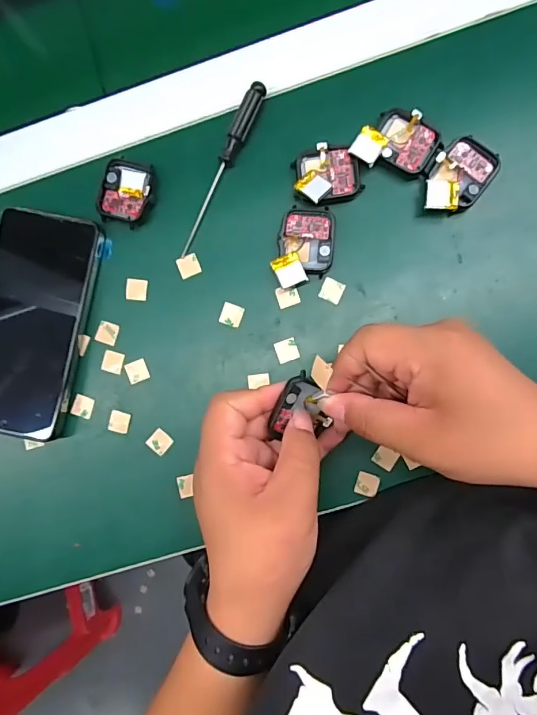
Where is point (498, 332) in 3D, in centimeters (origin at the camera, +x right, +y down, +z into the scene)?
(15.8, -1.7, 29.9)

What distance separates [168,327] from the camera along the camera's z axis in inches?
13.00

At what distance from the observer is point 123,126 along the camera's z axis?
436 mm

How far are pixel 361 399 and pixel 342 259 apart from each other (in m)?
0.113

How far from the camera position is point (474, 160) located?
295mm

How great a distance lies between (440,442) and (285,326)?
13.7 centimetres

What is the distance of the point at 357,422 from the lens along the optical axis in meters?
0.249

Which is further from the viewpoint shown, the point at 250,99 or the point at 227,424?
the point at 250,99

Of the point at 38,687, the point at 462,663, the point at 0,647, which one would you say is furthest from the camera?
the point at 0,647

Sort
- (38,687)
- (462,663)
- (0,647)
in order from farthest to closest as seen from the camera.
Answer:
(0,647) → (38,687) → (462,663)

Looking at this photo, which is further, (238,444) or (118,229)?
(118,229)

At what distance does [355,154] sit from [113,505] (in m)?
0.306

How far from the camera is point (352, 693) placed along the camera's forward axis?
21.6 centimetres

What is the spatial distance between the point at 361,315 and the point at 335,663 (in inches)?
8.19

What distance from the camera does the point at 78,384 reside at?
339mm

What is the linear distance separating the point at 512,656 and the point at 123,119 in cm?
50.7

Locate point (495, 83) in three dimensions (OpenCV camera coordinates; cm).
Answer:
(16.1, -19.4, 30.6)

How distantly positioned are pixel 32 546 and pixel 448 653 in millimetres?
292

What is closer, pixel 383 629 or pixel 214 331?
pixel 383 629

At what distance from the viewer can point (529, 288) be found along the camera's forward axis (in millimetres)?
298

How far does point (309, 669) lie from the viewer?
0.230 metres

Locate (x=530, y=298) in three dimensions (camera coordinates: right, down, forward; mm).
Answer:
(181, -41, 298)

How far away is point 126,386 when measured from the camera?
0.332 meters
